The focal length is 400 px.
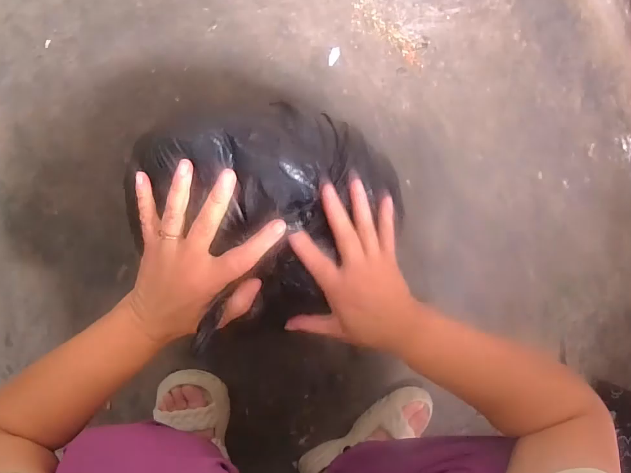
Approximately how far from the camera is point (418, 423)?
59.3 cm

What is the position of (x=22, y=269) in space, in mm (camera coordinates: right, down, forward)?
(-431, 58, 473)

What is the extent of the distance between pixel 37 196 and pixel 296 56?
1.365ft

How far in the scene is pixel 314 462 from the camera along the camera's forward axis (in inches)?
23.31

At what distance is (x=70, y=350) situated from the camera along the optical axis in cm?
27.8

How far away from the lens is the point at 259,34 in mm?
481

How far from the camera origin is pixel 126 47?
1.462ft

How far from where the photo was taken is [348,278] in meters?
0.34

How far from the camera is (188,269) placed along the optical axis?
295 millimetres

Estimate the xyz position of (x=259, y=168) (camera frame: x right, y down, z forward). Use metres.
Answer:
(-0.042, -0.051, 0.290)

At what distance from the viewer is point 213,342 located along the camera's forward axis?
54.7 cm

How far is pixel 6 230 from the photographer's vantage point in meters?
0.46

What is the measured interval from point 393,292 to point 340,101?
29.2 centimetres

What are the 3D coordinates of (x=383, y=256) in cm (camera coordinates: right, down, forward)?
(6.3, 1.9, 36.3)

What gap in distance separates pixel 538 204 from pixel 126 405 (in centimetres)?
76.6
